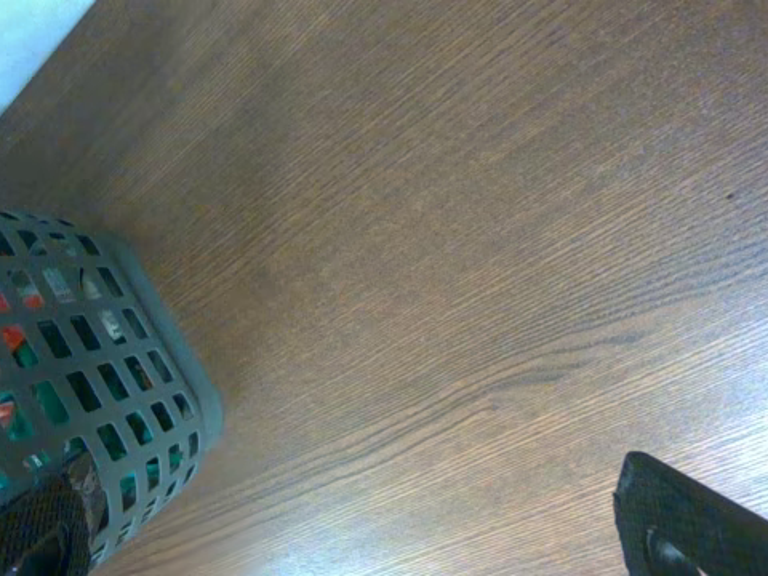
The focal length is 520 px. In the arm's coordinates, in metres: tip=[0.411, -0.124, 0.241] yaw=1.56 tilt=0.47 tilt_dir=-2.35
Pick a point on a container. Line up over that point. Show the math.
Container: at (29, 384)
Going straight down, the gripper lands at: (497, 300)
Offset right in the picture: about -0.235 m
Offset up in the picture: about -0.041 m
Picture right, in the arm's axes = (cos(yaw), sin(yaw)) = (cos(1.56), sin(1.56)) = (0.011, 1.000)
Picture up, in the arm's axes = (-sin(yaw), cos(yaw)) = (-1.000, 0.011)
Move = offset right * picture right + offset up * picture up = -0.235 * (0.011, 1.000) + (-0.041) * (-1.000, 0.011) = (0.038, -0.235) m
Goal = tip + move = (0.411, -0.124) + (0.038, -0.235) = (0.449, -0.359) m
Length of the move = sqrt(0.038^2 + (-0.235)^2) = 0.238 m
Already lined up (within 0.02 m)? 0.238 >= 0.02, so no
